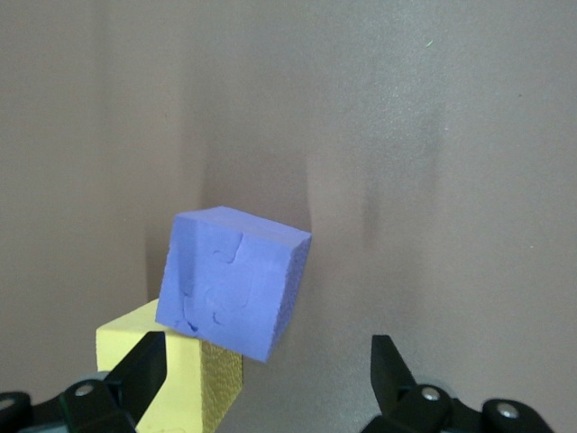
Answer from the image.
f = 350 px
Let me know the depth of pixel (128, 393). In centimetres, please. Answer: The depth is 11.7 centimetres.
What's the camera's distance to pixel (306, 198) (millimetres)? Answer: I'd estimate 217 millimetres.
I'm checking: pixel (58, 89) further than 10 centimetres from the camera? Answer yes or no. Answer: Yes.
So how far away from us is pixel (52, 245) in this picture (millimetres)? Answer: 260 millimetres.
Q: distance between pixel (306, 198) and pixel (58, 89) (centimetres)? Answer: approx 19.4 centimetres
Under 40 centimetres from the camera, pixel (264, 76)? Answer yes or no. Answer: Yes.
